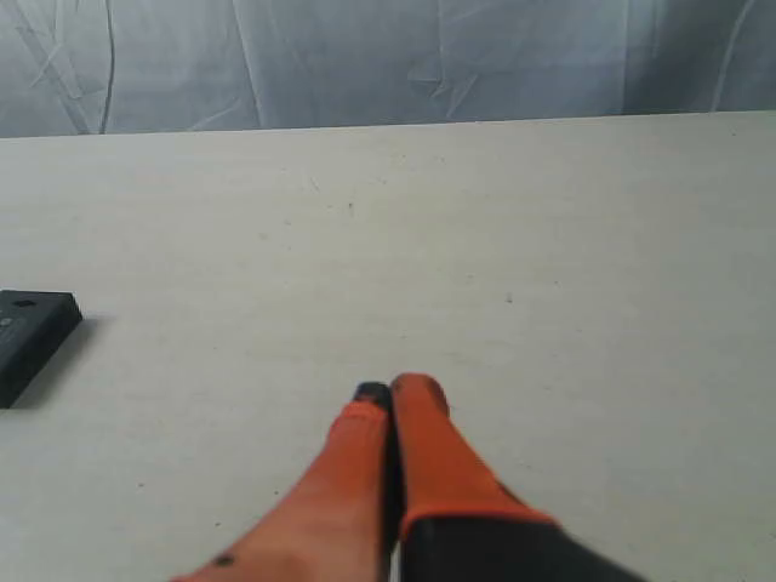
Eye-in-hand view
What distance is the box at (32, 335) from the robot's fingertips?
approximately 338 millimetres
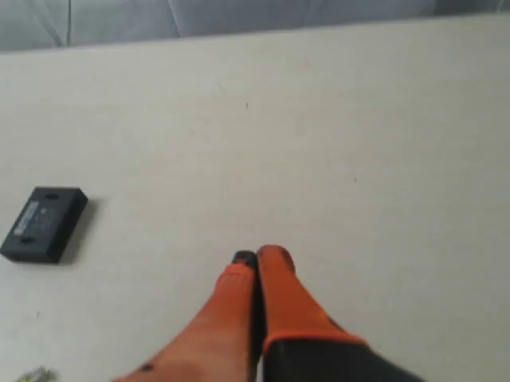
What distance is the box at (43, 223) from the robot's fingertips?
approximately 355 millimetres
